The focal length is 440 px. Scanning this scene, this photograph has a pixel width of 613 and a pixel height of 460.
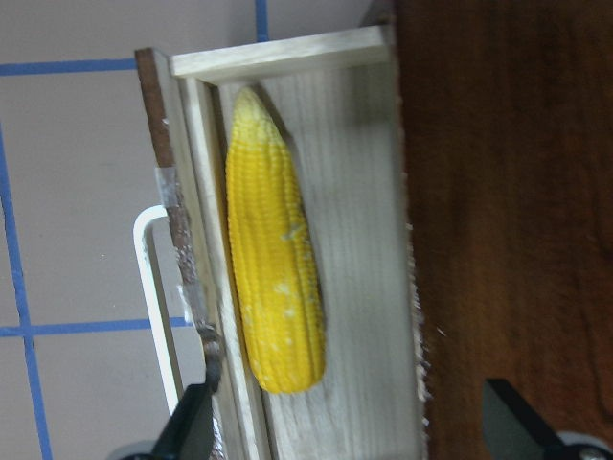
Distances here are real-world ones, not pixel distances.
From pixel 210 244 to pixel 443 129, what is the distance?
0.143 m

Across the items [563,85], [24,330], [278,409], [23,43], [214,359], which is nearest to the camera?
[563,85]

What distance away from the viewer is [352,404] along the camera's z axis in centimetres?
34.0

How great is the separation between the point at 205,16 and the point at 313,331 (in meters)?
0.292

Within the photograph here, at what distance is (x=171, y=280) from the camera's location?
0.426 m

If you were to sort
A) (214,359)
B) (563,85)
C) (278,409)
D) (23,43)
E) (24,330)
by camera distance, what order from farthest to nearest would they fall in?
(24,330) > (23,43) > (278,409) > (214,359) > (563,85)

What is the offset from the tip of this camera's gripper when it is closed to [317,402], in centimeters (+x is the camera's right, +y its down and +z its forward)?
(-0.6, 7.3, 17.8)

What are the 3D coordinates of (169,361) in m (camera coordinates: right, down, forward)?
(-0.090, 0.084, 0.286)

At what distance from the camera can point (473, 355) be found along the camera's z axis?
22.0 cm

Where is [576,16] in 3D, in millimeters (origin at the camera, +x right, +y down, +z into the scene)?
(121, -98, 200)

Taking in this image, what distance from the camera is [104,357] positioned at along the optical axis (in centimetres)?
43.5

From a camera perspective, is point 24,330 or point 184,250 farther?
point 24,330

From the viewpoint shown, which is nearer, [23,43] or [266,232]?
[266,232]

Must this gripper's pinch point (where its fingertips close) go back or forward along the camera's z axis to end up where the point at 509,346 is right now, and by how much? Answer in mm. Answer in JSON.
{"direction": "forward", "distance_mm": 59}

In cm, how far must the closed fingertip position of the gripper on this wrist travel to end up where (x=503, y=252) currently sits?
10.6

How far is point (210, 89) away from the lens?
0.891 feet

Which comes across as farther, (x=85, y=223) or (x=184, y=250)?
(x=85, y=223)

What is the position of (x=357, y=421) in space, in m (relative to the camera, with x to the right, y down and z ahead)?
(0.038, 0.146, 0.343)

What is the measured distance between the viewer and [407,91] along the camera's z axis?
205 mm

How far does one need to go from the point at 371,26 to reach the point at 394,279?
0.563ft

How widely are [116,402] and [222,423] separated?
0.238 metres

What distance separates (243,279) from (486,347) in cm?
13.8

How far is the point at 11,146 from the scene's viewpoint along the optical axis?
1.315 feet

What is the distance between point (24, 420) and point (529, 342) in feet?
1.547

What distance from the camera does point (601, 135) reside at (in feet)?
0.676

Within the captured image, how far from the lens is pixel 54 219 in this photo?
41.3cm

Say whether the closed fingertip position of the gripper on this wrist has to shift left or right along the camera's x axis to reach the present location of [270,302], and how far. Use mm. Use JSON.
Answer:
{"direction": "left", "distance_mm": 35}
